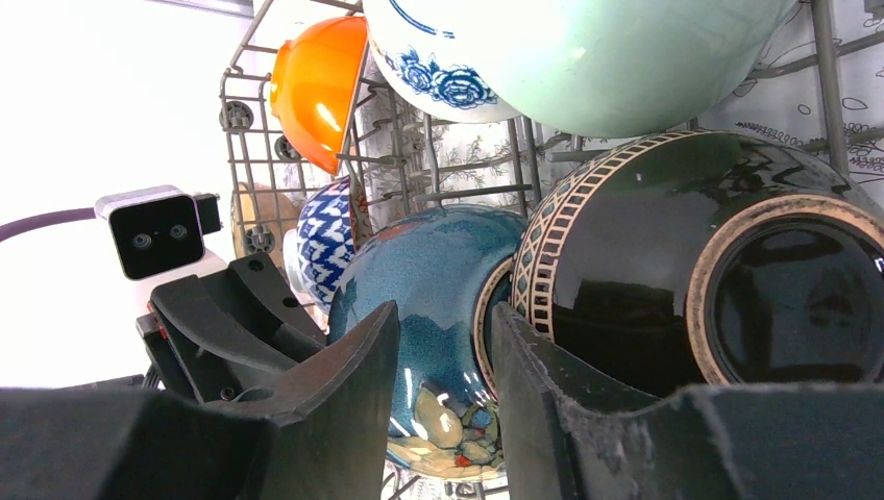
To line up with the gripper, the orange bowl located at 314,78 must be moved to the right in this image.
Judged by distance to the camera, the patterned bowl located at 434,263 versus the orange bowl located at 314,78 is closer.
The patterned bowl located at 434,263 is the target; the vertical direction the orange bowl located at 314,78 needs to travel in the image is down.
